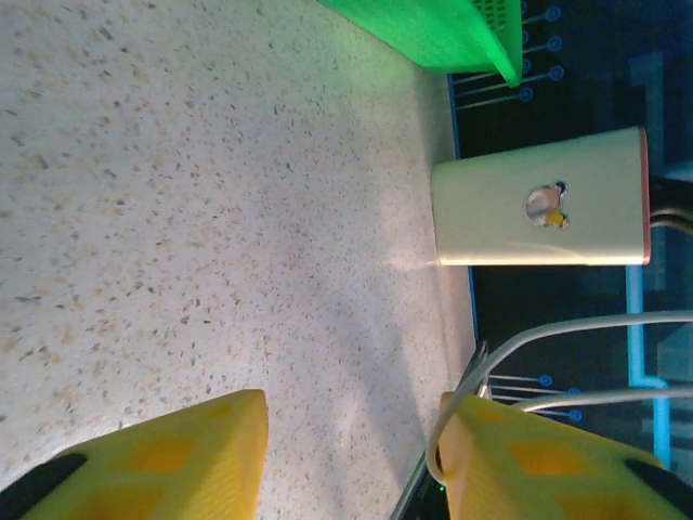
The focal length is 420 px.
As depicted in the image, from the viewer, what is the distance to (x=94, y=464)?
0.062 m

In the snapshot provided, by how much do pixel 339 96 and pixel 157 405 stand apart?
23.3 centimetres

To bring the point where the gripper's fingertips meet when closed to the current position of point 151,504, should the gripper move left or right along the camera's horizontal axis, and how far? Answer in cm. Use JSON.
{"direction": "left", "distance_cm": 2.8}

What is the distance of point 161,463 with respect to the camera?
7.1 cm

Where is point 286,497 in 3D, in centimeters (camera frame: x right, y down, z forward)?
(-3.3, 13.1, 23.0)

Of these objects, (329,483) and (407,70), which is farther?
(407,70)

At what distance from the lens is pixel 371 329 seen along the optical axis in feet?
1.087

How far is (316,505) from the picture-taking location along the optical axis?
0.255m

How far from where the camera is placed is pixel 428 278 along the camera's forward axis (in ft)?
1.489

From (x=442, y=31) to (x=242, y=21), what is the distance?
15.3 cm

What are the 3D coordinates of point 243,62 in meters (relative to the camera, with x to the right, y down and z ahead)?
(-0.053, -0.102, 0.216)

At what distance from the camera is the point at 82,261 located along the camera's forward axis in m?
0.143

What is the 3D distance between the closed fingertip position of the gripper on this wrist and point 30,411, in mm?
104

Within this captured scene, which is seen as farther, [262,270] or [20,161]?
[262,270]

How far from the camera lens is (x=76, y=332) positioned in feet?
0.458

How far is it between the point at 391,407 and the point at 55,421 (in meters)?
0.270

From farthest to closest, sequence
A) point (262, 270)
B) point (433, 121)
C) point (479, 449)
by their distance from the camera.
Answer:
point (433, 121) → point (262, 270) → point (479, 449)

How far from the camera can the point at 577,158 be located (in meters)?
0.398

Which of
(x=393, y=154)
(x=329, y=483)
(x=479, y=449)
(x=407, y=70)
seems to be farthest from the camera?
(x=407, y=70)

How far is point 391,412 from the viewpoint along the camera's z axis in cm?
35.6

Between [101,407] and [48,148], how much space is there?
8.9 cm

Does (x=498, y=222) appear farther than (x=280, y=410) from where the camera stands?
Yes

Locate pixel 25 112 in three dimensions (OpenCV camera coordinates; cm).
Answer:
(-10.0, -4.6, 13.0)

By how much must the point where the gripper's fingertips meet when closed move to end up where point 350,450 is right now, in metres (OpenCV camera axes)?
(0.001, 0.099, 0.200)

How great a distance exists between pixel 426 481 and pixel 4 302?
39.3 cm

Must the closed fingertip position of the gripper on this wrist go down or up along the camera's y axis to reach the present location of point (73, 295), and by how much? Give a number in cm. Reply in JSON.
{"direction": "up", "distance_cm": 2.2}

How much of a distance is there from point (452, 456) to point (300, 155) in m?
0.208
